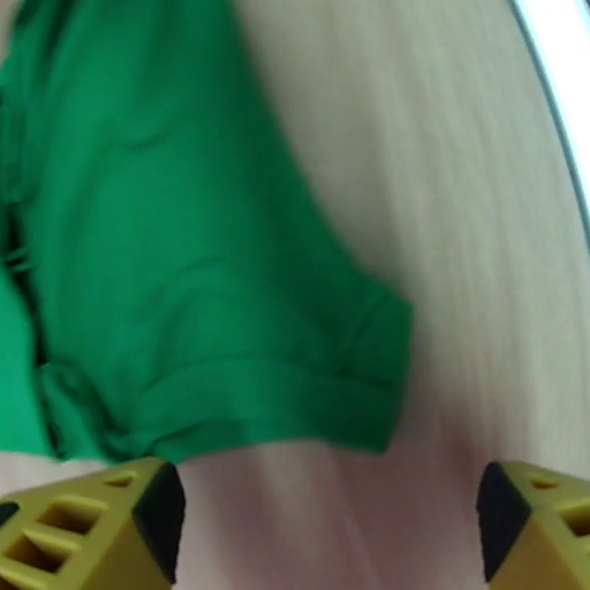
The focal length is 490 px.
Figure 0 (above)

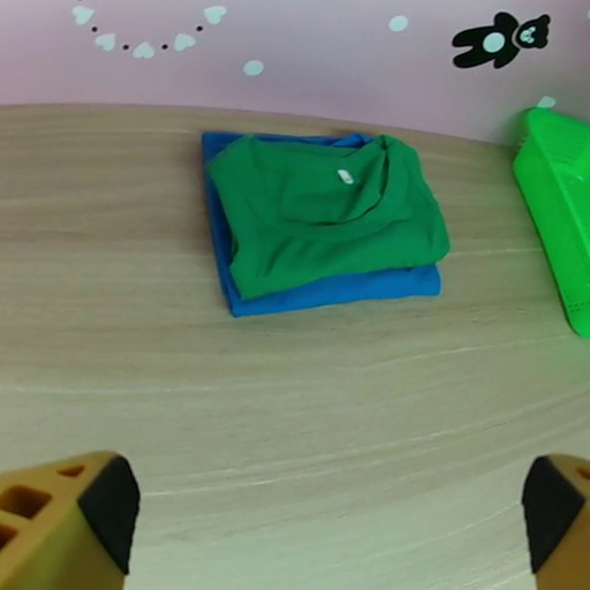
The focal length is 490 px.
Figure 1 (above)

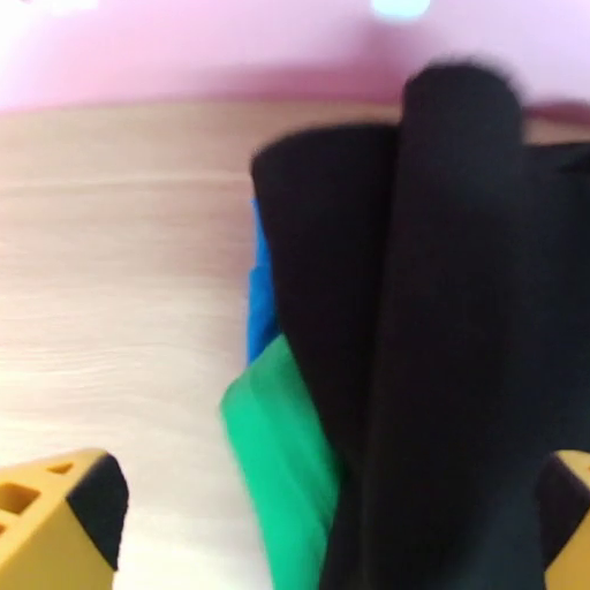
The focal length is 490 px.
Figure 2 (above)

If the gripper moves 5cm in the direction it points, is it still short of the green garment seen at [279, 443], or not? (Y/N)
N

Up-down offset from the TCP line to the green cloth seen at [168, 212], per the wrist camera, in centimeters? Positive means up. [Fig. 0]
+1.7

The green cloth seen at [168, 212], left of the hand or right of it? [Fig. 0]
left

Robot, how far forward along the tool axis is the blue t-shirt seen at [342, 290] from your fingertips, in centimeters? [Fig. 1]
34.3

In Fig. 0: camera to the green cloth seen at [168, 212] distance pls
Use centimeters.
17.2

